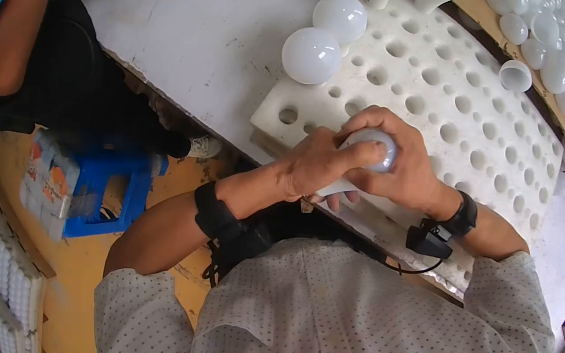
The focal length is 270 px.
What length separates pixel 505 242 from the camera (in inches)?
9.89

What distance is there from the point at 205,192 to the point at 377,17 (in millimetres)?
359

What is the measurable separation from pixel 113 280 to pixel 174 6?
0.474 m

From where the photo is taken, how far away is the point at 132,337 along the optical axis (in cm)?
17.2

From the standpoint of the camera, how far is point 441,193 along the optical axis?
0.828 feet

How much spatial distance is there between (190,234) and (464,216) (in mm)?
298

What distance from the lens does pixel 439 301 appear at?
24.6cm

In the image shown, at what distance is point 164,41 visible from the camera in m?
0.416

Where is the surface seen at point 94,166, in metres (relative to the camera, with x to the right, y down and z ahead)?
(-0.585, -0.032, 0.684)

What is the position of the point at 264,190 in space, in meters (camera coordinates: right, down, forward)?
(-0.017, 0.014, 0.263)

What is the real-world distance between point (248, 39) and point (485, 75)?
0.424 metres

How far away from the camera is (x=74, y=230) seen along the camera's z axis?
625 millimetres

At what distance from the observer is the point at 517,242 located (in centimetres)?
25.1

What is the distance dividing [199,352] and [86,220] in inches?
29.42

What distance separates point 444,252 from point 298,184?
0.705 ft

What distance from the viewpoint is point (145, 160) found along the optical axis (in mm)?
911

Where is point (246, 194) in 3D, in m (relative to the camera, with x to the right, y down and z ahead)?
(-0.036, 0.017, 0.263)

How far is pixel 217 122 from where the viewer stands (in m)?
0.413
